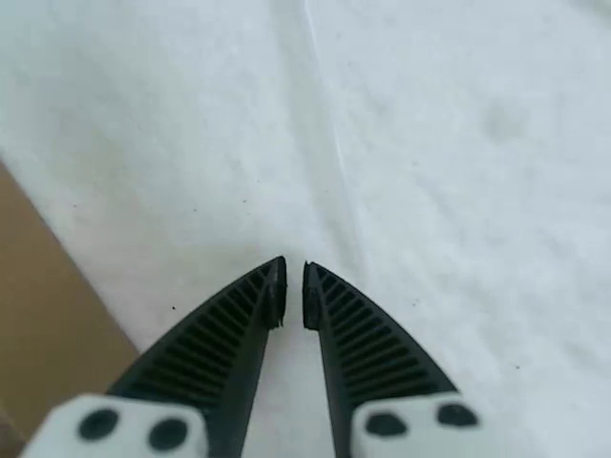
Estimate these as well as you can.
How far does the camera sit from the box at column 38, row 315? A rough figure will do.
125 millimetres

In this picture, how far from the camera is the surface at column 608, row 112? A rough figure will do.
117 millimetres

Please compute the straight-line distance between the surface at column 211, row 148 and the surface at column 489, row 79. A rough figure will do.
83 millimetres

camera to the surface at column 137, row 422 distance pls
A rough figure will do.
74 millimetres

